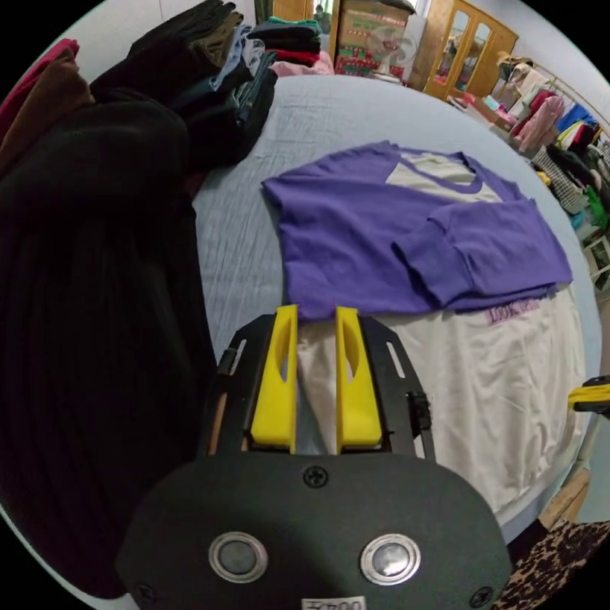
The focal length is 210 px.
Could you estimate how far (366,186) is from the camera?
257mm

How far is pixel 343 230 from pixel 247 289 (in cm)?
12.9

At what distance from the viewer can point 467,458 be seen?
0.151 metres

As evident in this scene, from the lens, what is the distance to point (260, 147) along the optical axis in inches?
11.98

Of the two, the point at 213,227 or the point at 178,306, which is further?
the point at 213,227

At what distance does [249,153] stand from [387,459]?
408 millimetres

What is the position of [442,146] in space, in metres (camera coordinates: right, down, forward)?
(0.299, -0.356, 0.327)

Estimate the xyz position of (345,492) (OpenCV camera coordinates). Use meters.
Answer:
(0.010, 0.047, 0.040)

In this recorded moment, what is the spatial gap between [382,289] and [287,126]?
37.4 cm

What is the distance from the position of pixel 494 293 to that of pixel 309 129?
16.40 inches

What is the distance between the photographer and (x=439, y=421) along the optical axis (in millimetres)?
174

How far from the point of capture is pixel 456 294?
7.76 inches

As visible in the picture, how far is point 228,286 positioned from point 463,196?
391 mm

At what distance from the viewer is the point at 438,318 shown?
0.677 feet

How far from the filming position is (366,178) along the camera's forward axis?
0.267 meters

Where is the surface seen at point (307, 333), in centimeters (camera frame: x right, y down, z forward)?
(0.3, 2.8, 20.5)

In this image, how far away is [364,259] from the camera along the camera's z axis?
225 mm

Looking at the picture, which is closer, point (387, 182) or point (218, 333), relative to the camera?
point (218, 333)

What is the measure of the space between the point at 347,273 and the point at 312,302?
0.056 m

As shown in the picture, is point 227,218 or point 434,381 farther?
point 227,218

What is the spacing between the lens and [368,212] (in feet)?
0.808
